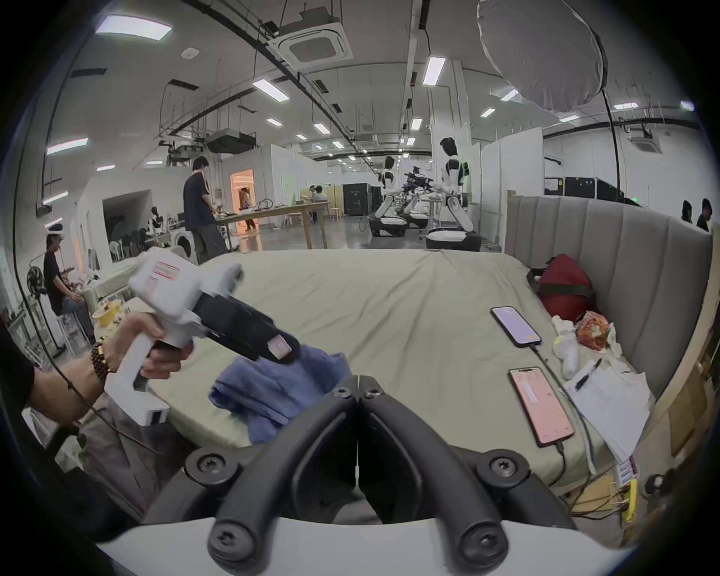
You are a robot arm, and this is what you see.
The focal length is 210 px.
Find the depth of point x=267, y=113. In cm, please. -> Around 602.5 cm.
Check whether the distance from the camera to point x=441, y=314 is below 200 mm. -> No.
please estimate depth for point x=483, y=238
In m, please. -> Around 3.487 m.
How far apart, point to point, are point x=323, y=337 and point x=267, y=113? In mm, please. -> Around 9649 mm.
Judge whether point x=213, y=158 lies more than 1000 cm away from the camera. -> No.
